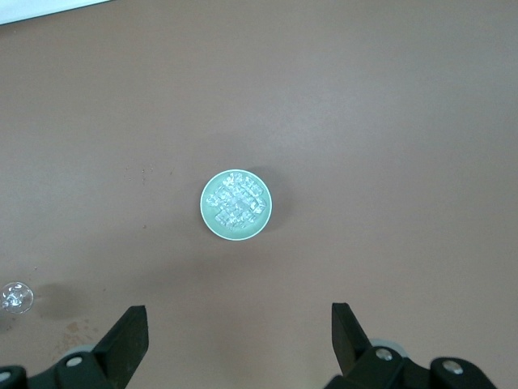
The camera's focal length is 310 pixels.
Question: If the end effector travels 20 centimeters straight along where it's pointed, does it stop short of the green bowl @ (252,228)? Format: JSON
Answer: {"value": true}

